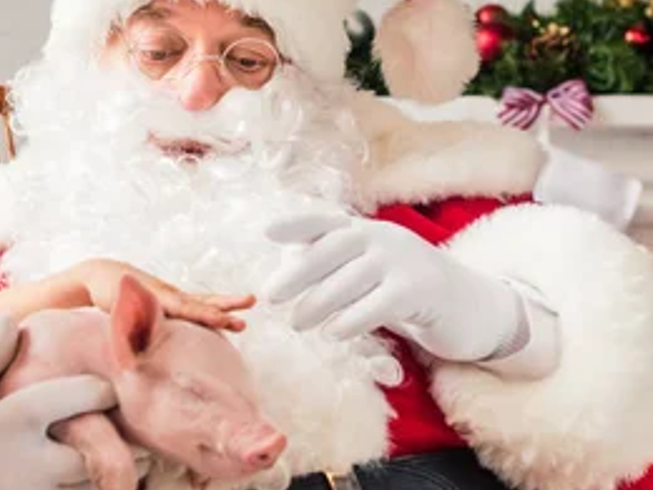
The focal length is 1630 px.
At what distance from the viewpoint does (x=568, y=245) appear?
1.44 m

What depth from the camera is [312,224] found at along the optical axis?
49.8 inches

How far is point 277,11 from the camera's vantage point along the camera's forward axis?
1.50 meters

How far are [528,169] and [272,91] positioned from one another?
27 centimetres

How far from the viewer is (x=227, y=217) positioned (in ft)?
4.61

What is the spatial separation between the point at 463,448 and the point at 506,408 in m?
0.06

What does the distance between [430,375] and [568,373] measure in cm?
12

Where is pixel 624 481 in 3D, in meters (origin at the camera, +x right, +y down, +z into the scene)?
(0.25, 0.20, 1.40)

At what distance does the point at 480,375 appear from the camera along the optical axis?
1379 mm

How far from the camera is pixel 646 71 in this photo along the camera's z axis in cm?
202

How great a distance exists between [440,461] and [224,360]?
0.27 metres

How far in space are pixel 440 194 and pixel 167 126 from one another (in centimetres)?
27

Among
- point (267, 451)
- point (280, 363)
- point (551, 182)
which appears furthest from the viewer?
point (551, 182)

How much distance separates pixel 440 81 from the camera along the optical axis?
1623 millimetres

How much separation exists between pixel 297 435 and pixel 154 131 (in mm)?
317

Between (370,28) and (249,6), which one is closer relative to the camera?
(249,6)

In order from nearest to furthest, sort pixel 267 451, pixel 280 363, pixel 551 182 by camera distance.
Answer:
pixel 267 451 → pixel 280 363 → pixel 551 182

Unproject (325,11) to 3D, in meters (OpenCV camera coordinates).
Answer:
(0.00, -0.22, 1.54)

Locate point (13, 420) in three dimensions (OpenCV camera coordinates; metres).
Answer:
(-0.22, 0.13, 1.16)

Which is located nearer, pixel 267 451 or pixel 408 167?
pixel 267 451

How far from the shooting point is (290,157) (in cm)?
146

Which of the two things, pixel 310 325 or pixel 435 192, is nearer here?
pixel 310 325

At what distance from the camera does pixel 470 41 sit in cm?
164
